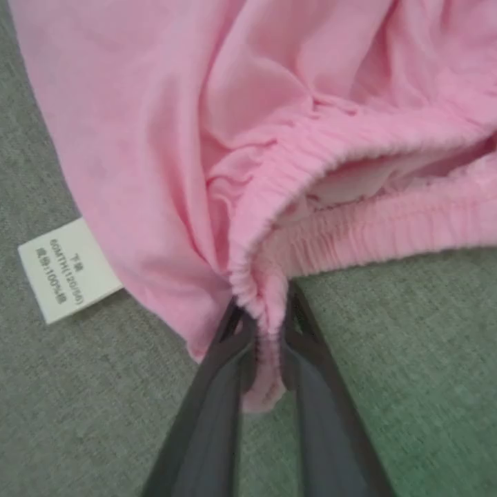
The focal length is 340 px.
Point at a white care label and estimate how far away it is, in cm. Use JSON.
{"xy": [69, 273], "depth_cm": 10.3}
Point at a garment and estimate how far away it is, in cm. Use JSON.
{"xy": [296, 137], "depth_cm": 8.7}
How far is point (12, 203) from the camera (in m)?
0.11
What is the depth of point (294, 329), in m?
0.08
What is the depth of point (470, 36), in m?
0.09
